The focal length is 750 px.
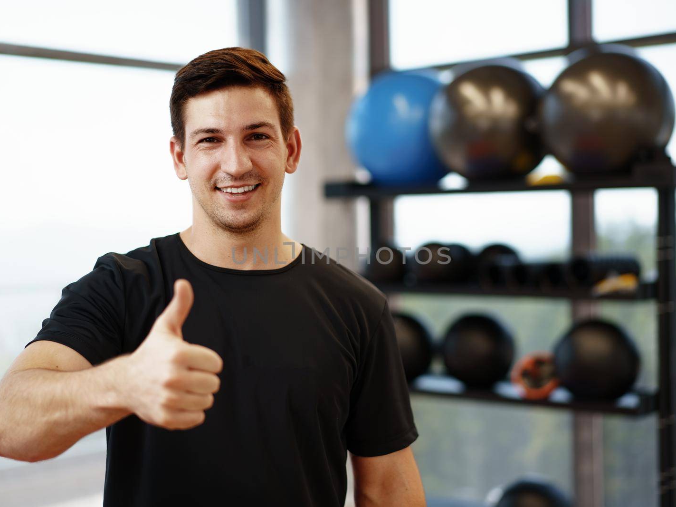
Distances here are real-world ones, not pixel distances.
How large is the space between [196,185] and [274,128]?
19 centimetres

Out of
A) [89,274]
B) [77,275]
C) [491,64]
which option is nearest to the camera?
[89,274]

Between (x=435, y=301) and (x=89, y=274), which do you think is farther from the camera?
(x=435, y=301)

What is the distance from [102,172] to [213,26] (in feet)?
3.12

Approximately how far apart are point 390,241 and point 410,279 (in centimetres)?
66

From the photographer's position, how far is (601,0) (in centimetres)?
327

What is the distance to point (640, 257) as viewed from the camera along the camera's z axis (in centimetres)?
322

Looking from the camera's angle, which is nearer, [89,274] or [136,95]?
[89,274]

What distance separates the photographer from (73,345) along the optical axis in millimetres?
1285

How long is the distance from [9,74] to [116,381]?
2.38 m

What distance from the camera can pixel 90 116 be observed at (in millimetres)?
3264

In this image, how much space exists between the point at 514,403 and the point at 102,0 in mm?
2431

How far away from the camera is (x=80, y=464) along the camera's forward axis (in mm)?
3315

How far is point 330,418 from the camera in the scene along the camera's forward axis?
145cm

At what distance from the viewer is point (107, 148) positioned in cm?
332

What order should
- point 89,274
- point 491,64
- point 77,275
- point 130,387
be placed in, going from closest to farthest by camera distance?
point 130,387
point 89,274
point 491,64
point 77,275

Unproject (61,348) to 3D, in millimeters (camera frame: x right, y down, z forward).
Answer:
(-470, 162, 1274)

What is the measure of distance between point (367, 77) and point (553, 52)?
0.99 m

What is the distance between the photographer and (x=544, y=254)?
3461 mm

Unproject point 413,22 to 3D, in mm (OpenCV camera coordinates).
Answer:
(385, -1176, 3806)

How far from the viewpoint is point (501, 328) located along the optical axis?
2.98m

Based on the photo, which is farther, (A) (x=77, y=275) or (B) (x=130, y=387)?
(A) (x=77, y=275)

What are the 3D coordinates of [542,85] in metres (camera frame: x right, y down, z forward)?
(0.78, -0.64, 2.84)
